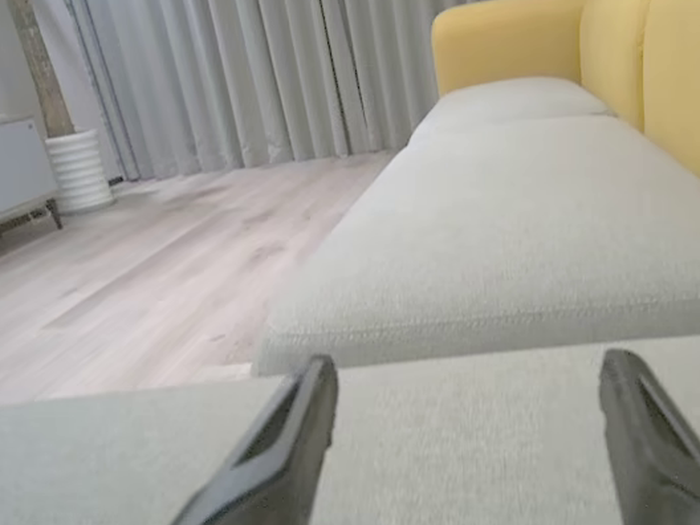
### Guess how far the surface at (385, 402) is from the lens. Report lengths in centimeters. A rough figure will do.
Around 39 cm

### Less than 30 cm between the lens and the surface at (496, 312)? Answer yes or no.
No

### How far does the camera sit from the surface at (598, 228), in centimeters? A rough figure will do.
Around 68 cm

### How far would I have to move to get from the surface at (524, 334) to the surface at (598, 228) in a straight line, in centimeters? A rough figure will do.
Around 17 cm

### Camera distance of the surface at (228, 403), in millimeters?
Around 432 mm

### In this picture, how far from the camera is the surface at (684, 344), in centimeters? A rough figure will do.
Around 41 cm

